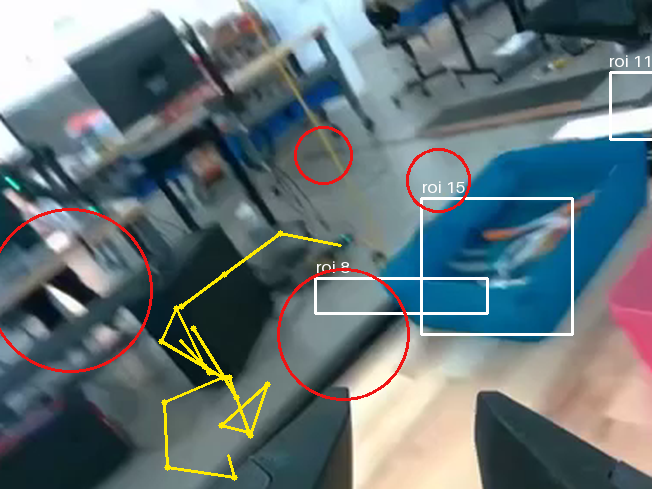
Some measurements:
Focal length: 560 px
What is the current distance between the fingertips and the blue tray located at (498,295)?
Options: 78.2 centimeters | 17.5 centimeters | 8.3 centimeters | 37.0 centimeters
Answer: 37.0 centimeters
